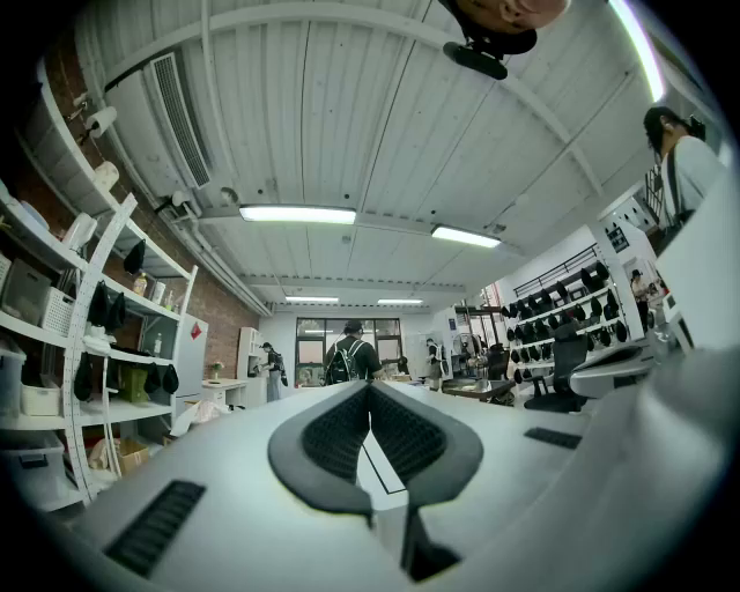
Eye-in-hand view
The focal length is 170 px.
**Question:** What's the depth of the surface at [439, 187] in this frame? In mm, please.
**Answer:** Approximately 1824 mm.

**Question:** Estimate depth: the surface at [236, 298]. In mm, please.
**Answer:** Somewhere near 3435 mm.

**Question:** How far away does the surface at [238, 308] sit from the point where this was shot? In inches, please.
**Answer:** I'd estimate 139.3 in.

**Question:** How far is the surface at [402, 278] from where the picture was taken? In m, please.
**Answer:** It's 4.052 m away.

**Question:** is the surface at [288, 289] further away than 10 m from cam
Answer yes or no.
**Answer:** No

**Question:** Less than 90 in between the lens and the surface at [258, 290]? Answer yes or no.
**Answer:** No

